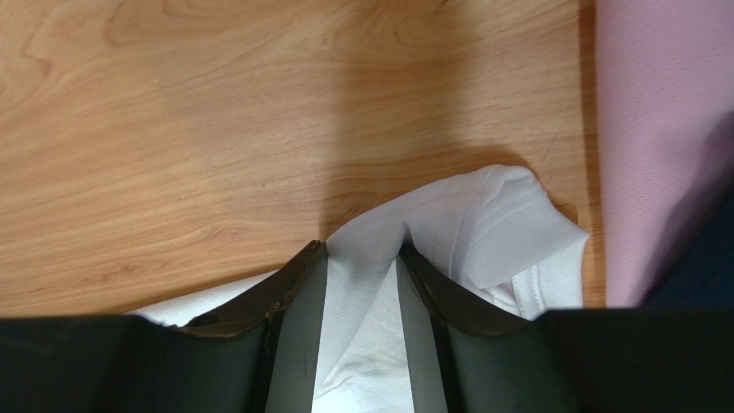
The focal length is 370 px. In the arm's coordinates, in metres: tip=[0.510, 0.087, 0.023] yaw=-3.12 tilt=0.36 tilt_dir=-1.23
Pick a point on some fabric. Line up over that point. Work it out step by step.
Fabric: pixel (663, 38)
Where the gripper would land: (360, 247)
Gap right in the image ≈ 0.075 m
Gap up in the image ≈ 0.080 m
Image right, in the arm's axes = (cos(yaw), sin(yaw)) = (cos(-3.12), sin(-3.12)) = (-1.000, -0.022)
Image up, in the arm's axes = (-sin(yaw), cos(yaw)) = (0.022, -1.000)
Move = gap right × image right + gap up × image up = 0.075 × (-1.000, -0.022) + 0.080 × (0.022, -1.000) = (-0.073, -0.082) m
Target = tip + move = (0.510, 0.087) + (-0.073, -0.082) = (0.437, 0.005) m
Distance to move = √((-0.073)² + (-0.082)²) = 0.110 m
Lined up to begin with (within 0.02 m)? 0.110 ≥ 0.02, so no
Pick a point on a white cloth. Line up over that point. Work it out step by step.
White cloth: pixel (480, 221)
Where the gripper would land: (360, 247)
Gap right in the image ≈ 0.043 m
Gap up in the image ≈ 0.020 m
Image right, in the arm's axes = (cos(yaw), sin(yaw)) = (cos(-3.12), sin(-3.12)) = (-1.000, -0.022)
Image up, in the arm's axes = (-sin(yaw), cos(yaw)) = (0.022, -1.000)
Move = gap right × image right + gap up × image up = 0.043 × (-1.000, -0.022) + 0.020 × (0.022, -1.000) = (-0.043, -0.021) m
Target = tip + move = (0.510, 0.087) + (-0.043, -0.021) = (0.467, 0.066) m
Distance to move = √((-0.043)² + (-0.021)²) = 0.048 m
Lined up to begin with (within 0.02 m)? 0.048 ≥ 0.02, so no
